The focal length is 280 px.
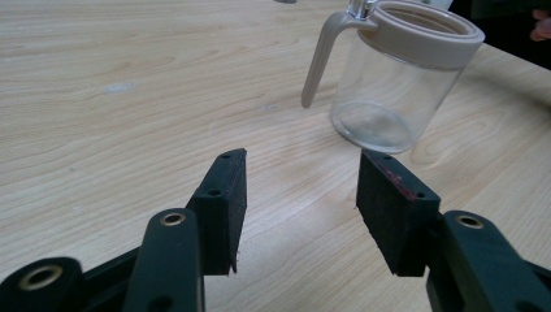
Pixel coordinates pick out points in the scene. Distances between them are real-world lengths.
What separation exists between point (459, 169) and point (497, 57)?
33.9cm

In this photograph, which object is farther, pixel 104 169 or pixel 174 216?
pixel 104 169

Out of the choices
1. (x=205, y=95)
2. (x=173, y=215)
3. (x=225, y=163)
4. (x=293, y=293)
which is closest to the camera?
(x=173, y=215)

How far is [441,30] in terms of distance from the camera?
0.203 meters

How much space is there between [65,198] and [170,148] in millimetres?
66

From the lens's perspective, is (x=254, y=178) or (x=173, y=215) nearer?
(x=173, y=215)

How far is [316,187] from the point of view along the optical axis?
19.0 cm

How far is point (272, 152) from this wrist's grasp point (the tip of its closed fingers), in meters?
0.095

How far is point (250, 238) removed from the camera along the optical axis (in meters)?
0.155

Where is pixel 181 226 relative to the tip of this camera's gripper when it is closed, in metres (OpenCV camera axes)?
(-0.031, 0.009, -0.050)

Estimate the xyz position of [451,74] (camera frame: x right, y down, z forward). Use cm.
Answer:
(11.4, -5.3, 18.2)

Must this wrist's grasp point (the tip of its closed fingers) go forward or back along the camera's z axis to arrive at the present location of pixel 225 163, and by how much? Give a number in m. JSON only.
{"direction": "back", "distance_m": 0.023}

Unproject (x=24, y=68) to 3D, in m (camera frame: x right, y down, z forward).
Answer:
(-0.211, -0.074, 0.235)

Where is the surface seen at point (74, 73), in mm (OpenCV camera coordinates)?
(-173, -71, 241)

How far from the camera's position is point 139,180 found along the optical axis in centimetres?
17.2

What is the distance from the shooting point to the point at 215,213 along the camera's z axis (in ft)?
0.235

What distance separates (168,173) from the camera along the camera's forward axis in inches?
7.06

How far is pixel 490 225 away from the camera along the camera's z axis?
0.065 meters

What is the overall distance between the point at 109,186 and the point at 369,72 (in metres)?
0.182

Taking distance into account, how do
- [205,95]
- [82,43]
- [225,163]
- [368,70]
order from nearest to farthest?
[225,163], [368,70], [205,95], [82,43]

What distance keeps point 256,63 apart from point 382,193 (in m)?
0.252

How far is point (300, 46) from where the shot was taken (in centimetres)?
35.6

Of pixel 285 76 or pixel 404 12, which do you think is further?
pixel 285 76

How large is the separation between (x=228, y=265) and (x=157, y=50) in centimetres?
28.1

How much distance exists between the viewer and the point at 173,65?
0.275 metres

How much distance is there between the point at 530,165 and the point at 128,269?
1.034 ft

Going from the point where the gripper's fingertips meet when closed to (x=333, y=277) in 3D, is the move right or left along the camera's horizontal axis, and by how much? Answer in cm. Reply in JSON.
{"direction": "right", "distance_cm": 2.0}
